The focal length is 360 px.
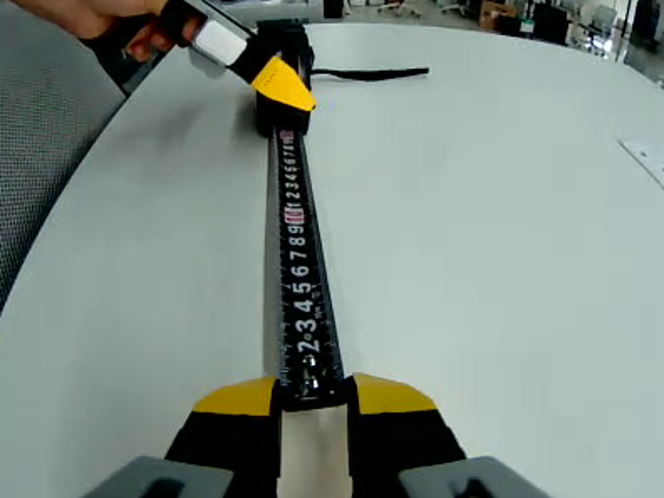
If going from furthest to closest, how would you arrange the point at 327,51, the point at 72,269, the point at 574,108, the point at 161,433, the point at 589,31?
the point at 589,31, the point at 327,51, the point at 574,108, the point at 72,269, the point at 161,433

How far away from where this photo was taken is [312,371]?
125 millimetres

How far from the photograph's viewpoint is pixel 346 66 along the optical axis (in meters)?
0.395

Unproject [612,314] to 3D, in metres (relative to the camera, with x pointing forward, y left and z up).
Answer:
(0.163, -0.169, -0.045)

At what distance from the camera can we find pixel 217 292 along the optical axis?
0.176 m

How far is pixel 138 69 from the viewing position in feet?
4.054

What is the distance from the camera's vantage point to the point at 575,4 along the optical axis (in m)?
3.521

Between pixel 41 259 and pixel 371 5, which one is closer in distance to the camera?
pixel 41 259

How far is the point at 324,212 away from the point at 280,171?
0.039 m

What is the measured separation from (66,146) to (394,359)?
0.345 metres

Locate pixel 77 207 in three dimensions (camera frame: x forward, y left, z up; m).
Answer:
(0.218, 0.192, 0.027)

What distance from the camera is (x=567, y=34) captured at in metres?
3.510

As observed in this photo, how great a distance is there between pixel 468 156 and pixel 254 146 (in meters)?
0.173

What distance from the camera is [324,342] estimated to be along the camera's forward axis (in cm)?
13.6

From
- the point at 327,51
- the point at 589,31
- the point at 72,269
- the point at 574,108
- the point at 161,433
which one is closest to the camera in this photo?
the point at 161,433

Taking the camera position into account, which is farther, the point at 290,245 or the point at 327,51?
the point at 327,51

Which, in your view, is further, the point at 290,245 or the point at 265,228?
the point at 265,228

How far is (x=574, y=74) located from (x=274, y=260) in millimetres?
625

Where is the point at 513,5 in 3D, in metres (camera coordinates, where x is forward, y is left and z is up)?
(3.354, -2.435, 3.057)

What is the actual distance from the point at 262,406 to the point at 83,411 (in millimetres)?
110

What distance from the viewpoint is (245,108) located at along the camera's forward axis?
31.6cm

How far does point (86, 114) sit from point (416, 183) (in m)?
0.344

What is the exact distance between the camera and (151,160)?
10.08 inches
